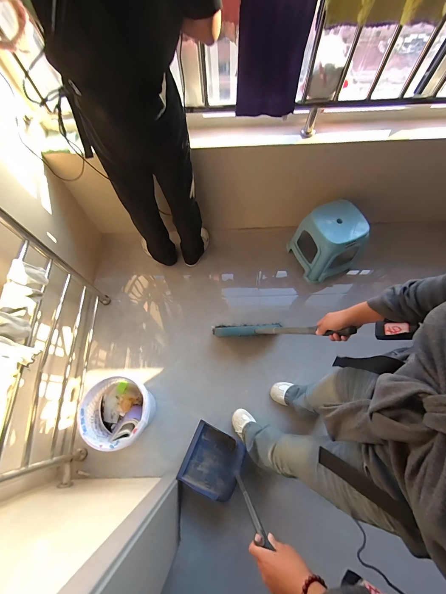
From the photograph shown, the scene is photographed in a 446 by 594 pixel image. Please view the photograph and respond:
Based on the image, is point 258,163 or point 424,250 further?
point 424,250

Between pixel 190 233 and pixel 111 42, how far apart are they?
79.1 centimetres

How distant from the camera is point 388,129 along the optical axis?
1123mm

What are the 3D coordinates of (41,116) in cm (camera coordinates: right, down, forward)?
(-75.1, -74.9, 106.2)

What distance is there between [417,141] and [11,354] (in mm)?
1680

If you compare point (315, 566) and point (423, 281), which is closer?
point (423, 281)

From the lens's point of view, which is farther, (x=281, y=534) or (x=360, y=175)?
(x=360, y=175)

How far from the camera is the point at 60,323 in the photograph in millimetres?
1190

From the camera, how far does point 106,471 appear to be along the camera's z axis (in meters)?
1.13

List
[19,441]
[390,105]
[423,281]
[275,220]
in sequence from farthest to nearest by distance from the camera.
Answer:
[275,220], [390,105], [19,441], [423,281]

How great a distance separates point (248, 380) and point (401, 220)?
49.32 inches

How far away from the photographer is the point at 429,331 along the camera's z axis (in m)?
0.26

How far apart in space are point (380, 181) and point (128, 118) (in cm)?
117.4

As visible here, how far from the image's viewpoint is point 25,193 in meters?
1.03

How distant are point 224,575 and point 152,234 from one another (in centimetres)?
152.9

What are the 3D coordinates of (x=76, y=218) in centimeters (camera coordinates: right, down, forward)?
(-83.4, -44.7, 146.0)

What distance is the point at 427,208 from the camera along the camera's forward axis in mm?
1376

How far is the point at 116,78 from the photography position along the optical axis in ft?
2.22

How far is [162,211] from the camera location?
3.824ft

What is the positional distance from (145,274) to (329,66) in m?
1.74

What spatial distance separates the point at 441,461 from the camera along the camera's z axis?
201mm

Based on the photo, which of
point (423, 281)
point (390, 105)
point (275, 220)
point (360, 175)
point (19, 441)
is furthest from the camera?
point (275, 220)

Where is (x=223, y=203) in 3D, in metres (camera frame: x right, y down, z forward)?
(0.001, -0.526, 1.430)
